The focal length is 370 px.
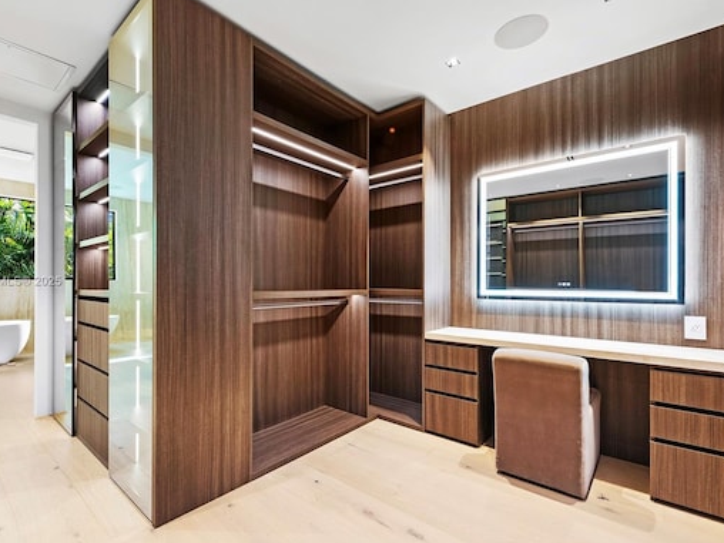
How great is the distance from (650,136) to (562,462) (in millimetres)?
2141

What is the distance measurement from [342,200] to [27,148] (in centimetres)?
390

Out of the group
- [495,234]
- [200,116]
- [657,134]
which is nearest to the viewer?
[200,116]

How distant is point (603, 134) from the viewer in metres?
2.78

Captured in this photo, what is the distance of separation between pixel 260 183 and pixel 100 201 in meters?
1.27

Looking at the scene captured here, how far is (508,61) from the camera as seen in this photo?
269 cm

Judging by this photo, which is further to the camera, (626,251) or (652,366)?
(626,251)

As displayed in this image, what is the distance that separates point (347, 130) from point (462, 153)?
104 centimetres

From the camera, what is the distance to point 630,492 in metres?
2.21

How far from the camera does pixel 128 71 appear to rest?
198cm

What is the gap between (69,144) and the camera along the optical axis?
2.82 meters

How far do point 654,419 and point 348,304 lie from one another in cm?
212

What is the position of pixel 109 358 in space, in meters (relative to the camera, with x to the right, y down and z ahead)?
(-1.57, 0.54, 2.19)

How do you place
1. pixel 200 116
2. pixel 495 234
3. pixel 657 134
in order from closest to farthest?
pixel 200 116 < pixel 657 134 < pixel 495 234

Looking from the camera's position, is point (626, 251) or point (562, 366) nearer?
point (562, 366)

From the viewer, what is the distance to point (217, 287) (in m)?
2.00

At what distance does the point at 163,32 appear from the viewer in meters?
1.80

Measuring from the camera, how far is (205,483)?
1.92m

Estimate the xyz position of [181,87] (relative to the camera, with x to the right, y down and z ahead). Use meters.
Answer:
(-0.93, -0.93, 1.87)

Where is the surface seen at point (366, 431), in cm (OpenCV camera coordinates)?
(3, 128, 297)

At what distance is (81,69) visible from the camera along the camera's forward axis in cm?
251

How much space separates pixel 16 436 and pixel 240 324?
2229mm

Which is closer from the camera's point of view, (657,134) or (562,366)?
(562,366)
